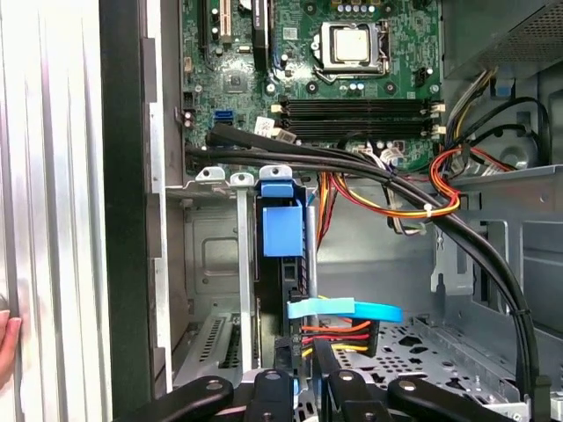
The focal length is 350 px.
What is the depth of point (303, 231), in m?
0.19
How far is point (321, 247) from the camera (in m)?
0.34
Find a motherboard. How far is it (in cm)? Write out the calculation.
Location: (321, 72)
Endpoints: (183, 85), (440, 85)
Size in pixels = 440 − 183 = 257 px
Actual size ≈ 24.4 cm
Distance from the camera = focal length × actual size ÷ size in pixels = 350 × 24.4 ÷ 257 = 33.2 cm
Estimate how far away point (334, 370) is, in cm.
11.5
